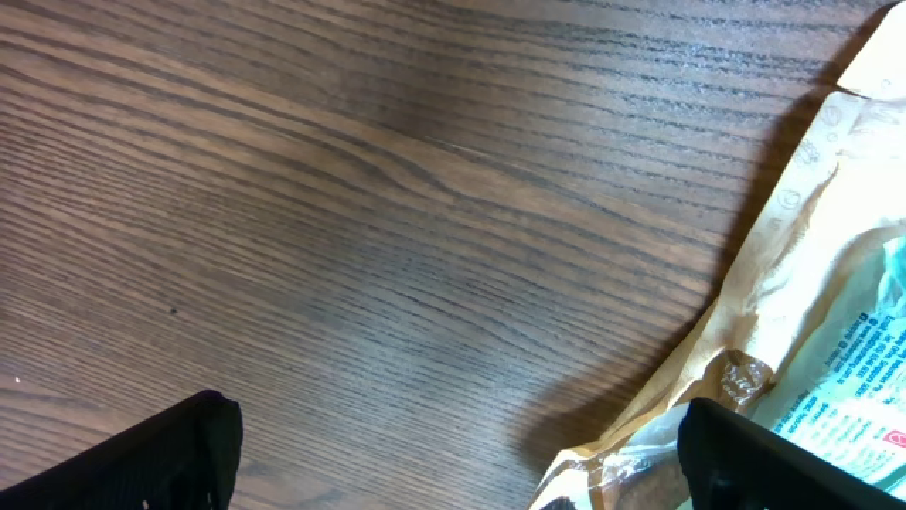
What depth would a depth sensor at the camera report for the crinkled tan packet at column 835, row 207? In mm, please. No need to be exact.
About 137 millimetres.
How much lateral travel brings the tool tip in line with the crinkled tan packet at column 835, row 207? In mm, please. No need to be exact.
115 millimetres to the right.
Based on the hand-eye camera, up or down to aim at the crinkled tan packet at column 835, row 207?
Up.
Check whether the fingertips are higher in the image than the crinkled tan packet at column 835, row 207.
No.
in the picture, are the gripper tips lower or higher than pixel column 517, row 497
Higher.
